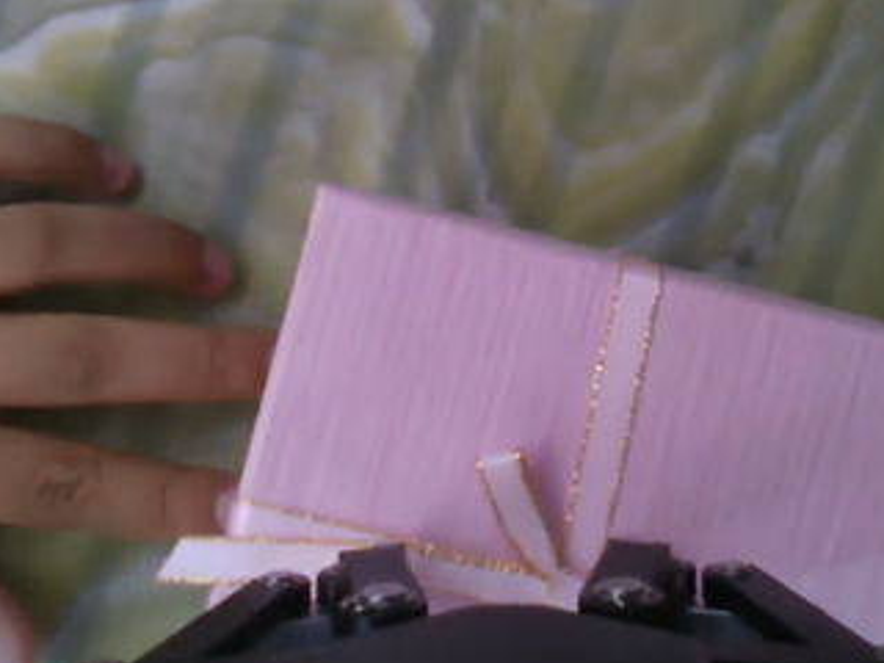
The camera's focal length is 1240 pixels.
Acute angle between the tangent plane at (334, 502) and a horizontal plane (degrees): 41°
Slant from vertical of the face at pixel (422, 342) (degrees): 76°
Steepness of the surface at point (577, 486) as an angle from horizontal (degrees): 50°
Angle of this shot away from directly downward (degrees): 6°
